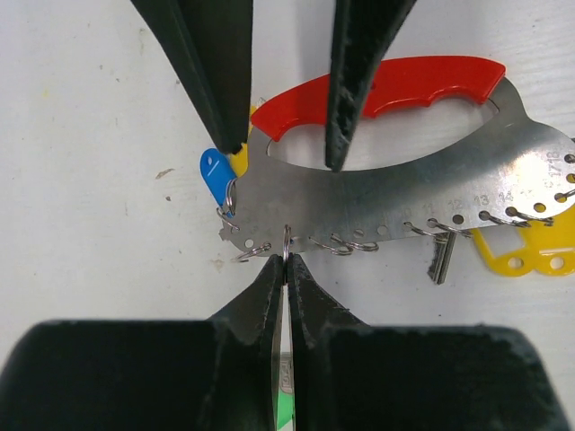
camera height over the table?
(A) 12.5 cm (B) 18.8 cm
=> (B) 18.8 cm
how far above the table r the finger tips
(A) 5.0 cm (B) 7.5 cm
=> (A) 5.0 cm
